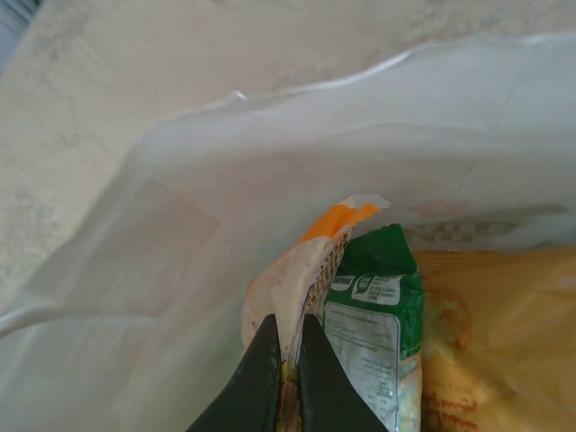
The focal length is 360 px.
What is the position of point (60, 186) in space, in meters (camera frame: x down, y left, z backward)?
(-0.033, 0.276, -0.431)

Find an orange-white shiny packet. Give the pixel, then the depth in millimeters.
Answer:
[306, 265], 83 millimeters

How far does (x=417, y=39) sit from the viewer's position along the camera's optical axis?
14.42 inches

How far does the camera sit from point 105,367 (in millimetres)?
340

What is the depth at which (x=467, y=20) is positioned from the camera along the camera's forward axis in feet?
1.18

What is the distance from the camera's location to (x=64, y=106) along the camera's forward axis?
0.47 meters

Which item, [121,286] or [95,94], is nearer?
[121,286]

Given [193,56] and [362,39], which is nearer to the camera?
[362,39]

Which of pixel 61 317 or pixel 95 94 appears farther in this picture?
pixel 95 94

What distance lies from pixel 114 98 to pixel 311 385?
1.600 feet

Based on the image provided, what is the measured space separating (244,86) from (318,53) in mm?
91

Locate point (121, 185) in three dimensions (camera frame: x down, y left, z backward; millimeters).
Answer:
(-32, 188, -402)

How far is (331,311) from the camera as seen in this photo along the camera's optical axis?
0.16 m

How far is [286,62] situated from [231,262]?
23.2cm

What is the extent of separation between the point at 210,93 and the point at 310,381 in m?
0.40

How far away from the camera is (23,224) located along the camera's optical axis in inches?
16.80

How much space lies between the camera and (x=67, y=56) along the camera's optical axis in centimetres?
50.8

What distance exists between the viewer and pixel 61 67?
1.651 feet
